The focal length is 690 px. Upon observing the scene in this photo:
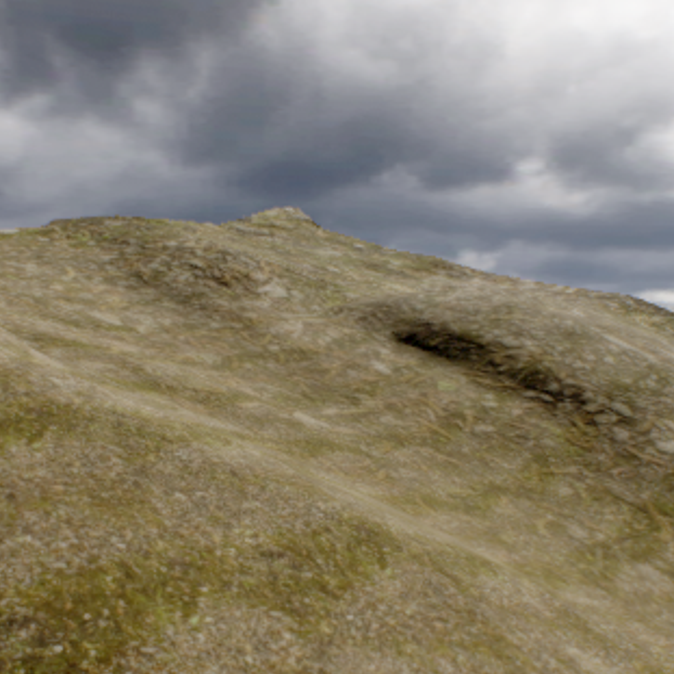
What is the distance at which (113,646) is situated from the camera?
5.40 metres

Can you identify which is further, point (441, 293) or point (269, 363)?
point (441, 293)

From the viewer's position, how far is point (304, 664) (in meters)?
6.13

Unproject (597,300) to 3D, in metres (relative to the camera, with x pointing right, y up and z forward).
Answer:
(15.95, 2.01, 45.10)

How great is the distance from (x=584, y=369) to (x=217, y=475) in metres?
19.8

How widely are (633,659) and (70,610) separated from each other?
8290mm

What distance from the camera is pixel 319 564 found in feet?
25.8

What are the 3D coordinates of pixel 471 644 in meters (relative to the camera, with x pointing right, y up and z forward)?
(1.50, -3.50, 7.68)

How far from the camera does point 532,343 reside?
89.1 feet

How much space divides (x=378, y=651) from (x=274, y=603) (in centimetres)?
115

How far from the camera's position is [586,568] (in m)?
14.8

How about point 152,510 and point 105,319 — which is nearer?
point 152,510

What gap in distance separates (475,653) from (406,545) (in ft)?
6.67

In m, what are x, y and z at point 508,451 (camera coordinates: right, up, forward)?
(4.98, -3.49, 20.75)

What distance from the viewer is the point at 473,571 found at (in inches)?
402

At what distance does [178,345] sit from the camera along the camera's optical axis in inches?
895

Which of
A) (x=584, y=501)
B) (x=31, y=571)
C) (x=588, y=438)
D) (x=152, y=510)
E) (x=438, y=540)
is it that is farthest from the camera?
(x=588, y=438)

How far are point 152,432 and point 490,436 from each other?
14.2 metres

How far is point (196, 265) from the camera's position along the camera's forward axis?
31.9 meters

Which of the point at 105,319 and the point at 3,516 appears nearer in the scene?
the point at 3,516

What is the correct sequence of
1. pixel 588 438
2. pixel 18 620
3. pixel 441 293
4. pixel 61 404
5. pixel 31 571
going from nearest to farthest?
pixel 18 620
pixel 31 571
pixel 61 404
pixel 588 438
pixel 441 293

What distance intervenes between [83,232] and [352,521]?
30.9 metres

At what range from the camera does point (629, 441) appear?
849 inches
